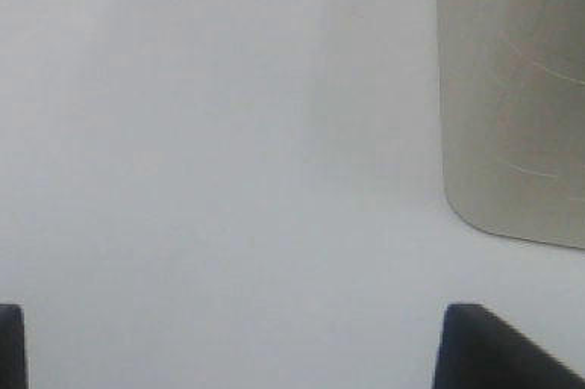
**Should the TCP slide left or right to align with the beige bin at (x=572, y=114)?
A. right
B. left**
A

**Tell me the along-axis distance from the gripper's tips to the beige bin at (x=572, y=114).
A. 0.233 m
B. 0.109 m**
A

